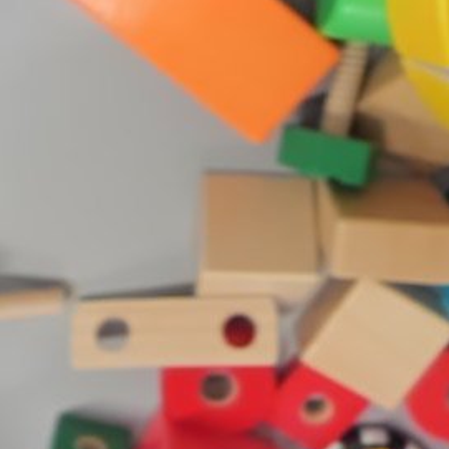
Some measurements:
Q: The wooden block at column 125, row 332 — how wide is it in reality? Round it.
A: approximately 1 in
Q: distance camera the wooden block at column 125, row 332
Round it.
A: approximately 13 in
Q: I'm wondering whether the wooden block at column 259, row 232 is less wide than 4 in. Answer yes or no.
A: yes
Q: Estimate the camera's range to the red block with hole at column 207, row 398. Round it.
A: approximately 13 in
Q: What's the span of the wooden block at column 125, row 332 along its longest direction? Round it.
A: approximately 3 in
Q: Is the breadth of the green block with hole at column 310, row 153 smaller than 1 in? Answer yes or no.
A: yes
